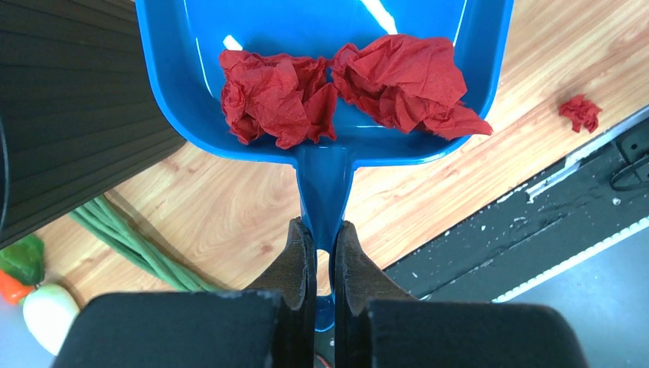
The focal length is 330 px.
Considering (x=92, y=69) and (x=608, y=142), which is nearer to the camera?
(x=92, y=69)

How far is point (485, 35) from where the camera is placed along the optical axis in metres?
0.111

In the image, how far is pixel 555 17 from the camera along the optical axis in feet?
1.102

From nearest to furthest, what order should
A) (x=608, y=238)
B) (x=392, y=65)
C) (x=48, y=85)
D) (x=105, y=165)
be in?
(x=392, y=65)
(x=48, y=85)
(x=105, y=165)
(x=608, y=238)

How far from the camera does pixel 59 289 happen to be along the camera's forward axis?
48.3 centimetres

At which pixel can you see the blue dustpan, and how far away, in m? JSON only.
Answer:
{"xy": [321, 46], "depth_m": 0.122}

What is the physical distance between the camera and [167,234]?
457mm

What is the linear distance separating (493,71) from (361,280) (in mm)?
81

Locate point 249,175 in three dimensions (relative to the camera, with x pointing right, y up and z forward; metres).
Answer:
(-0.103, 0.015, 0.419)

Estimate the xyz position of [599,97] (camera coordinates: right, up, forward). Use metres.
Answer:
(0.292, 0.097, 0.355)

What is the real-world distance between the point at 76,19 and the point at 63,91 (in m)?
0.061

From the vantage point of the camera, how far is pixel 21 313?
1.718ft

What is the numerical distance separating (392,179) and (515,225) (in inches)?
6.37

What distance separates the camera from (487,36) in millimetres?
111

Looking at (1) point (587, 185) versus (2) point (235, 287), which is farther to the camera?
(2) point (235, 287)

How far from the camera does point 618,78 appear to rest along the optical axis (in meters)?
0.348

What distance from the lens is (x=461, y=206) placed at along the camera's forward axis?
407 mm
